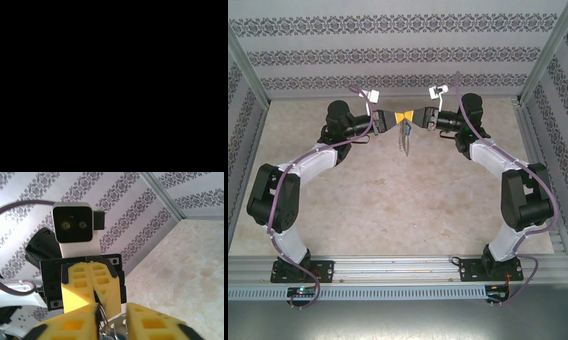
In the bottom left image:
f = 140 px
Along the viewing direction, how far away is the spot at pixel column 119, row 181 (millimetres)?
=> Approximately 671 millimetres.
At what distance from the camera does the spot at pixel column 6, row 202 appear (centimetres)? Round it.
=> Approximately 62 centimetres.
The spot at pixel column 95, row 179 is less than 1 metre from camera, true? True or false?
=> True.
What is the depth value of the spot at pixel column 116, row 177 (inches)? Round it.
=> Approximately 26 inches.
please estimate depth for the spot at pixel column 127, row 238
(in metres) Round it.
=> Approximately 0.76 metres.
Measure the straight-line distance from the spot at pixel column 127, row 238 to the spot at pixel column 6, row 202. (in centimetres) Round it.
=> Approximately 60 centimetres.
